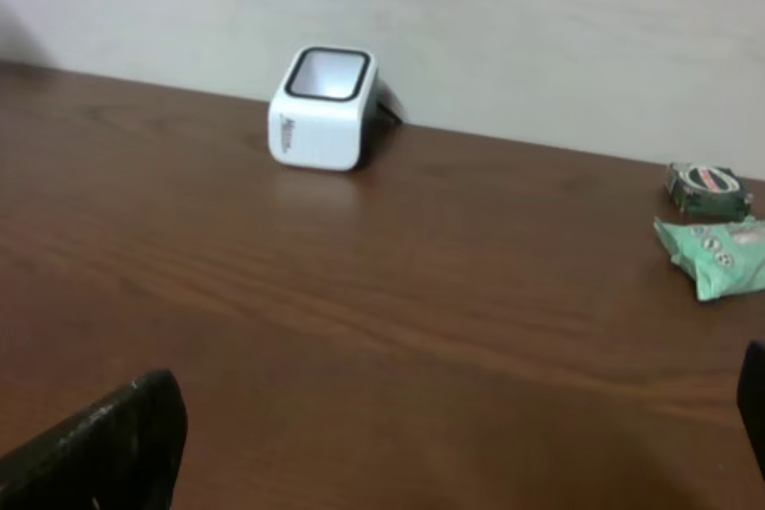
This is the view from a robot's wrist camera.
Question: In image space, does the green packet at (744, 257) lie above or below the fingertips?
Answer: above

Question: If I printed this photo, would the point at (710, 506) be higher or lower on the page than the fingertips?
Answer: lower

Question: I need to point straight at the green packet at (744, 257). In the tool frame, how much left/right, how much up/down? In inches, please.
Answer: 8.4 right, 5.0 down

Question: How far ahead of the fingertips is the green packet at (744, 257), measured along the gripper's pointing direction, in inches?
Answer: 10.7

